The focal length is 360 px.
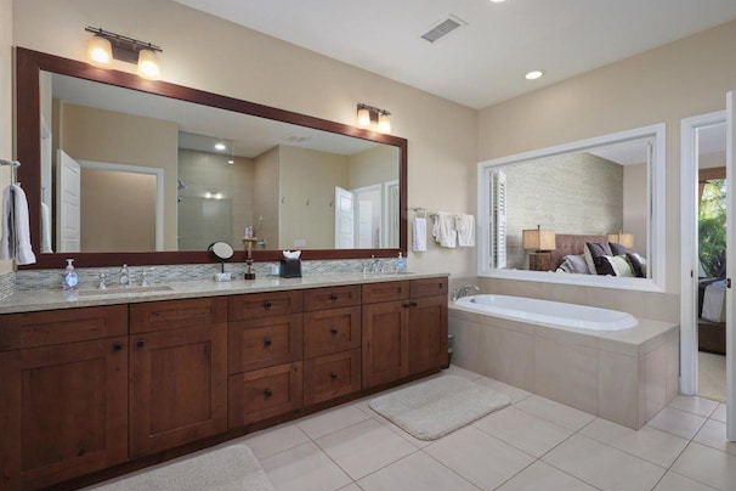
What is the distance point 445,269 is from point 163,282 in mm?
2743

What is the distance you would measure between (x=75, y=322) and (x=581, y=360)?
119 inches

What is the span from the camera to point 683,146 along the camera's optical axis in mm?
2777

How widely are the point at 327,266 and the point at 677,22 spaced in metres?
3.20

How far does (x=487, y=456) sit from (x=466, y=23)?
2862 millimetres

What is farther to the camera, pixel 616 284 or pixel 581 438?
pixel 616 284

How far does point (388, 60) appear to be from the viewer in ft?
10.4

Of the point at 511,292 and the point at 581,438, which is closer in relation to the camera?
the point at 581,438

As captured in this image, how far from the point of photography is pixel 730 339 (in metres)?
2.15

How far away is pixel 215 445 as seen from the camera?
2.10m

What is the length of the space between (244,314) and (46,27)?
1.95m

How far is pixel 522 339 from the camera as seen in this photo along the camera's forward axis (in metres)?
2.92

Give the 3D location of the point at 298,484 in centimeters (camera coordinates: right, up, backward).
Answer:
(-34, -116, -178)

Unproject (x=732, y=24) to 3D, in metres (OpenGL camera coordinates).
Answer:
(2.63, 1.59, -2.56)

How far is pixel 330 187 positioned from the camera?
315 centimetres

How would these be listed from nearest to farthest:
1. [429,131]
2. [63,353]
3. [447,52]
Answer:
1. [63,353]
2. [447,52]
3. [429,131]

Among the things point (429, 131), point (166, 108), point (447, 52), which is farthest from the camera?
point (429, 131)

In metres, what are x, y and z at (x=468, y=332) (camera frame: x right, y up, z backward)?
(0.93, -0.80, -3.34)

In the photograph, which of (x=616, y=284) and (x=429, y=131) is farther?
(x=429, y=131)

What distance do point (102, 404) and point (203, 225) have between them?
1.19m

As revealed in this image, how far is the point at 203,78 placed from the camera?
252cm

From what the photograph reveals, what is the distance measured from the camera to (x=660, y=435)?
2.21 metres

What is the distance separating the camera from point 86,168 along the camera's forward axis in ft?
6.99
